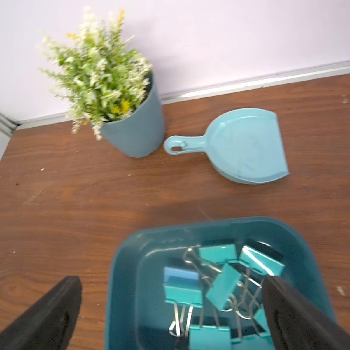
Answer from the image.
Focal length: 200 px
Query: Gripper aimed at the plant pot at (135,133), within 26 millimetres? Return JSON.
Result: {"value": false}
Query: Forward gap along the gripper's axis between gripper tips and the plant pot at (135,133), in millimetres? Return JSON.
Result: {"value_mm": 269}
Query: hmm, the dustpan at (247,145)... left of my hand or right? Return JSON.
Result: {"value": "right"}
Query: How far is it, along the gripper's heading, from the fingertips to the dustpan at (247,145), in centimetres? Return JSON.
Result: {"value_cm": 28.8}
